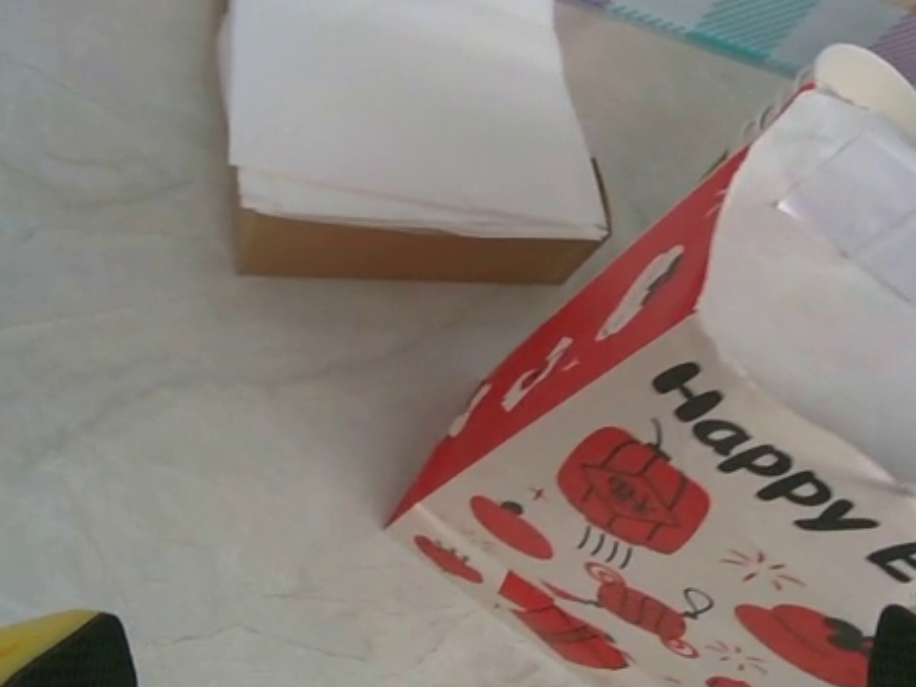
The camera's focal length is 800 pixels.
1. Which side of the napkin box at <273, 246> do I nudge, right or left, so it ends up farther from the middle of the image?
Right.
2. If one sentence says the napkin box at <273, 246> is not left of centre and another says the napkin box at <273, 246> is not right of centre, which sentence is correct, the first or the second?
The second.
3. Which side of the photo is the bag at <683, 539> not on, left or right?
Left.
